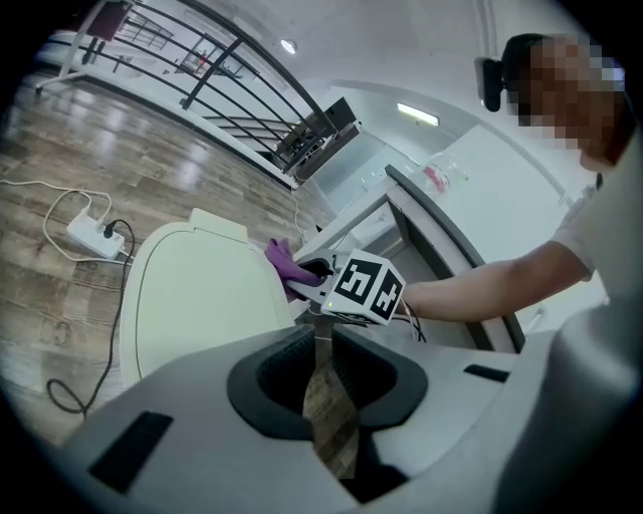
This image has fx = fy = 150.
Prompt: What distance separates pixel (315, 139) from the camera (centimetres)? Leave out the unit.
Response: 168.9

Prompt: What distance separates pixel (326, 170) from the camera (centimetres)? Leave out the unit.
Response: 437.4

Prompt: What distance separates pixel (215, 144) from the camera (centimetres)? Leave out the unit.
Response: 114.2

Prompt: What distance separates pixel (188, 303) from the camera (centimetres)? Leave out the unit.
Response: 12.0

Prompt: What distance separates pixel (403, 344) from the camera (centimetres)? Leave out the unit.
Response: 7.0

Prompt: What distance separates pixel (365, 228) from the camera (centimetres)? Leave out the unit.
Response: 94.3

